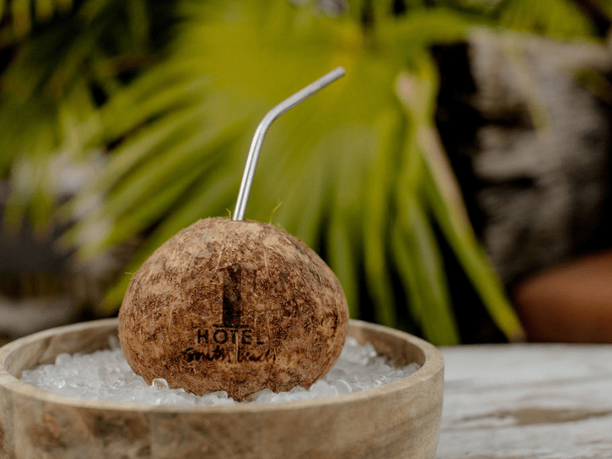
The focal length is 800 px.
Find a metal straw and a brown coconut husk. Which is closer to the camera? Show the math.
Metal straw: at (264, 129), depth ≈ 48.3 cm
Brown coconut husk: at (233, 312), depth ≈ 43.4 cm
Compare the depths: 43.4 < 48.3
Answer: brown coconut husk
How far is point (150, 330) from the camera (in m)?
0.441
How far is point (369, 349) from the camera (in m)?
0.547
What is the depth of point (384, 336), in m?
0.541
